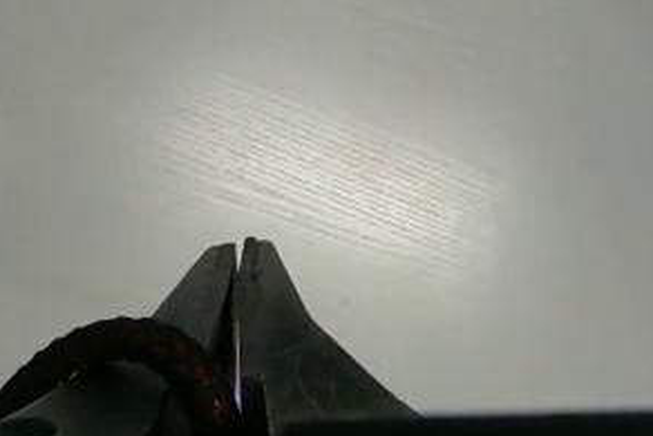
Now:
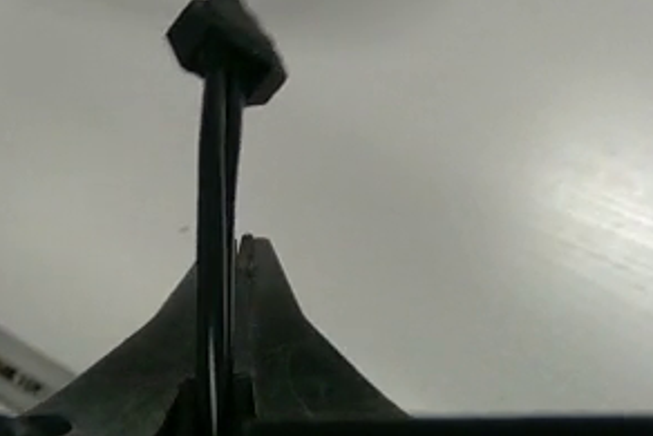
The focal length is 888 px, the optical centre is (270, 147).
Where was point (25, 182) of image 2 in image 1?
out of view
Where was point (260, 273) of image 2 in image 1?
on the gripper
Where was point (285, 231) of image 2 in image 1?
out of view
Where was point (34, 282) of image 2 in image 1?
out of view
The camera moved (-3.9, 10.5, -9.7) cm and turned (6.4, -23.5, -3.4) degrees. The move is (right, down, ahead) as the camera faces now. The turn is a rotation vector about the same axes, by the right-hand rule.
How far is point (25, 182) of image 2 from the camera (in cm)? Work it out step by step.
Match in image 1: out of view, so can't triangulate
Depth by eye: about 52.8 cm
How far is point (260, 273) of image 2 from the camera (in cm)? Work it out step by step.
Match in image 1: it moves with the camera, so can't triangulate
Depth by eye: about 12.9 cm
